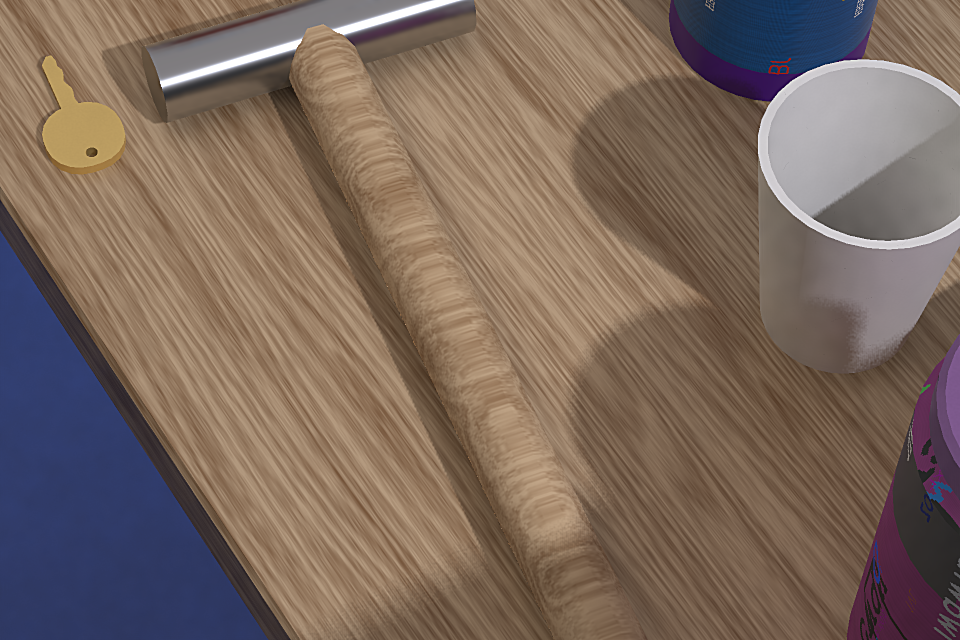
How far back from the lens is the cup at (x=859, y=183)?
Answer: I'd estimate 885 millimeters.
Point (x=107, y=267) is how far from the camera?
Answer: Somewhere near 898 millimeters.
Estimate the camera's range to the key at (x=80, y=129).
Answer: Estimated at 924 millimeters.
